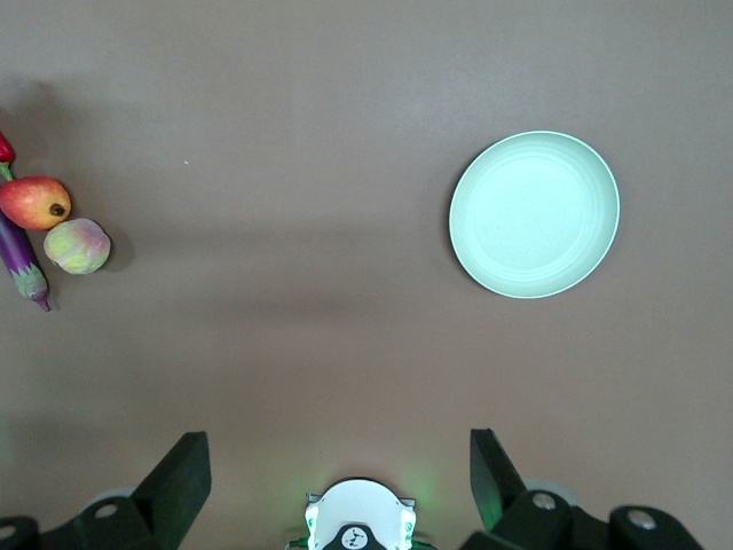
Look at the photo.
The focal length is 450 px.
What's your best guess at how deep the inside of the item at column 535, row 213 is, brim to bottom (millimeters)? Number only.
17
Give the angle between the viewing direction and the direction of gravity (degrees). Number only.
16
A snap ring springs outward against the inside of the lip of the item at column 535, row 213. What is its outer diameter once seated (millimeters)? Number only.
204
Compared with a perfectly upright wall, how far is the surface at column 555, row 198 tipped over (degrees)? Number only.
89
